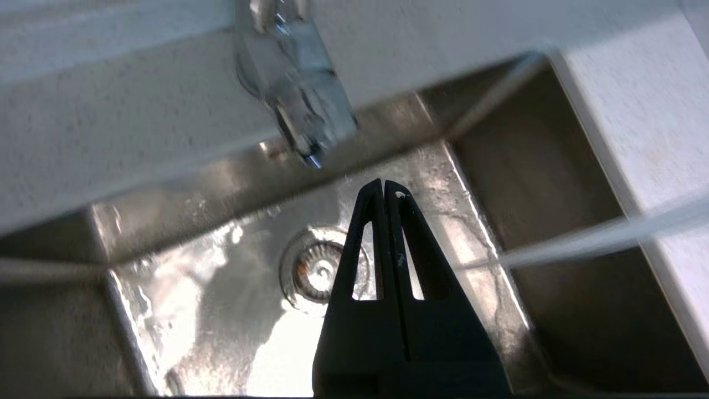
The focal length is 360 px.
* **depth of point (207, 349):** 40 centimeters
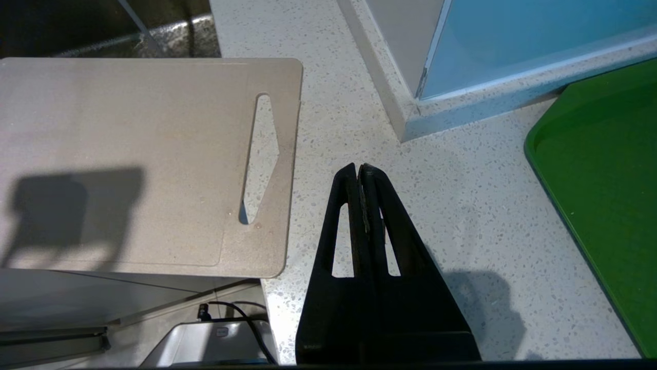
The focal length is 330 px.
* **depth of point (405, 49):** 31 centimeters
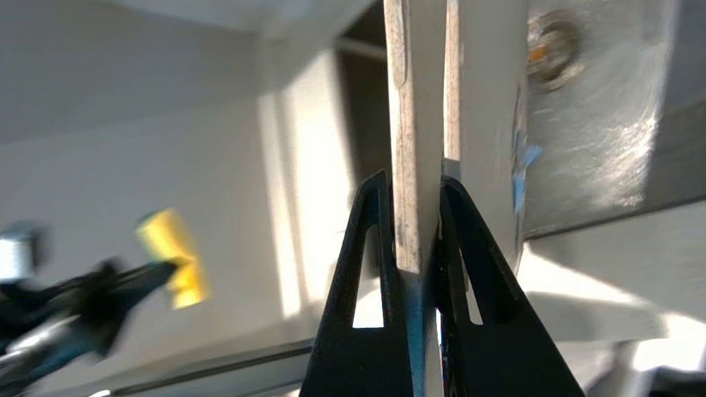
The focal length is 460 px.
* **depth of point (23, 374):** 41 centimeters
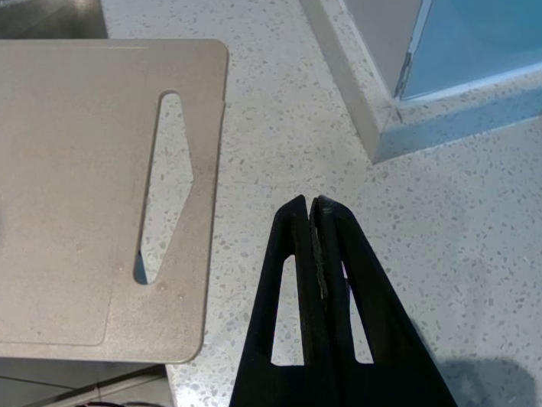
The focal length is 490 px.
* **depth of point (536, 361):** 32 centimeters
